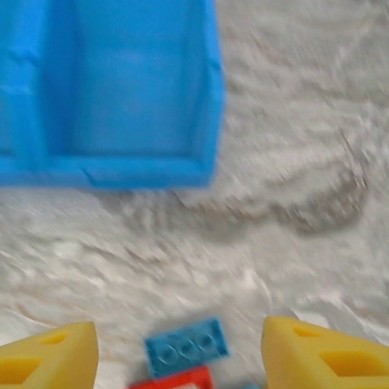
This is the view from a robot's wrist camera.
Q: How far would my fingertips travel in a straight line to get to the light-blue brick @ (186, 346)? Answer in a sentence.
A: It's 19 centimeters.
